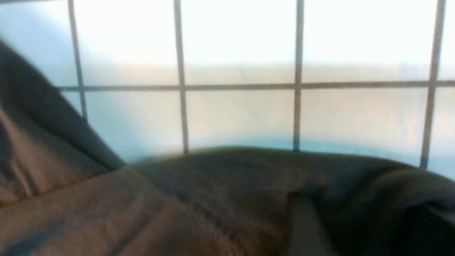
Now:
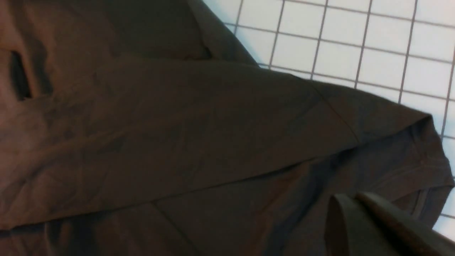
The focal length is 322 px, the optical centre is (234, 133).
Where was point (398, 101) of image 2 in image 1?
out of view
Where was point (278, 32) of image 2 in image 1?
out of view
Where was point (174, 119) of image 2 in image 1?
out of view
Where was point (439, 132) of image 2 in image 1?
out of view
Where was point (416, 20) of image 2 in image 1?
out of view
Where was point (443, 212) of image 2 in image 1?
out of view
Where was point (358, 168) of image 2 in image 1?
out of view
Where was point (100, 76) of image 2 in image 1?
out of view
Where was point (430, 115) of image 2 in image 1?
out of view
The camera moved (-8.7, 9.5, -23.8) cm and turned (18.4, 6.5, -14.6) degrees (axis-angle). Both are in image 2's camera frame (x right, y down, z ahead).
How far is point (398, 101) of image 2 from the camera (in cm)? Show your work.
Match in image 1: out of view, so can't triangulate
Estimated depth ≈ 34.0 cm
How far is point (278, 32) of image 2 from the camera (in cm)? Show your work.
Match in image 1: out of view, so can't triangulate
Estimated depth ≈ 36.3 cm
